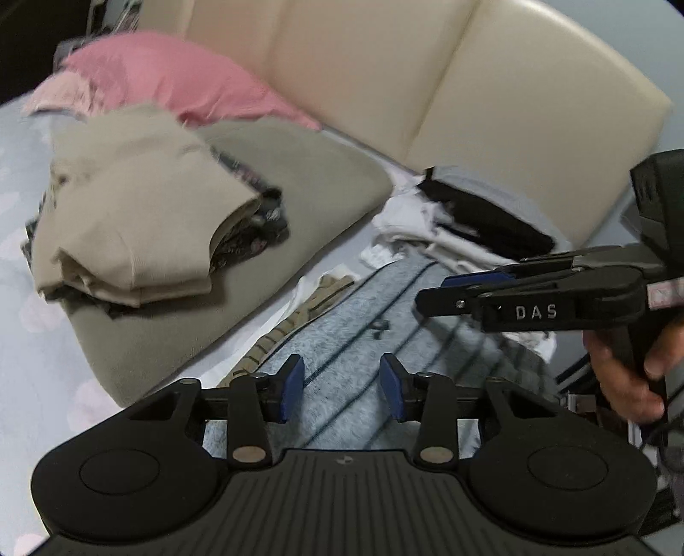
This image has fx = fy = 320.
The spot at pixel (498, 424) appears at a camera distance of 6.9 cm.
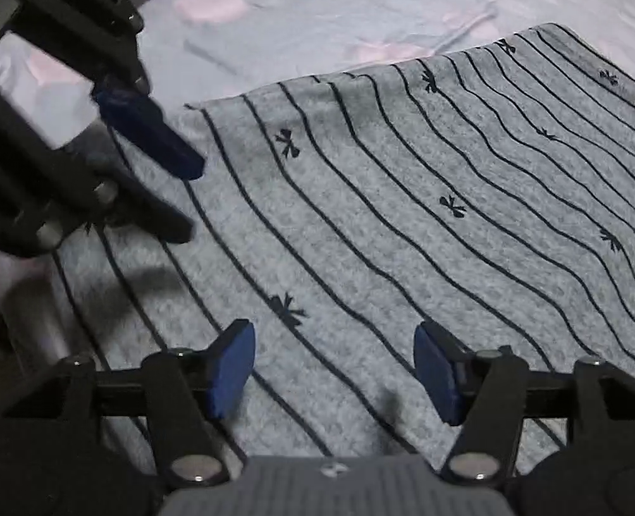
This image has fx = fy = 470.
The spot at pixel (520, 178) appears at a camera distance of 27.6 cm.
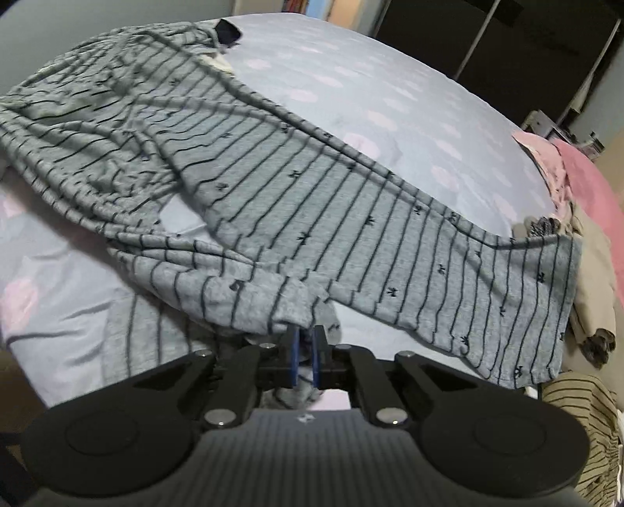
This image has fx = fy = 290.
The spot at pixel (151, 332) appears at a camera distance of 22.3 cm.
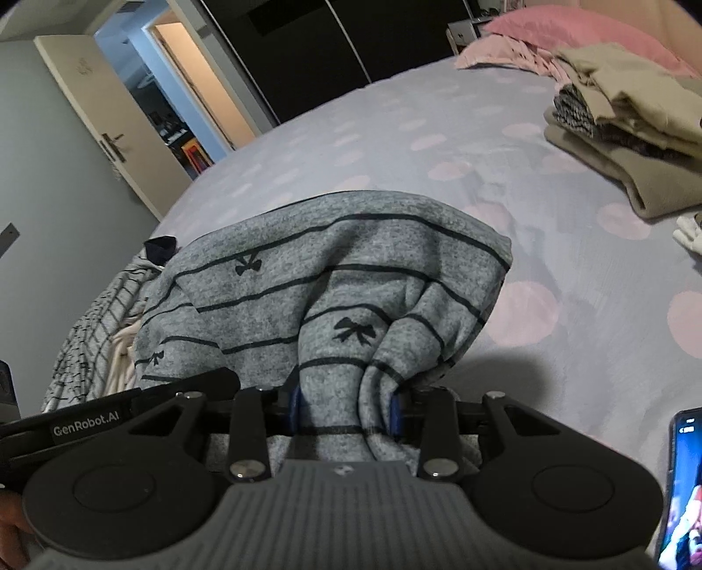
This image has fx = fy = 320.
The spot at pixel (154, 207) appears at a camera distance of 190.6 cm.
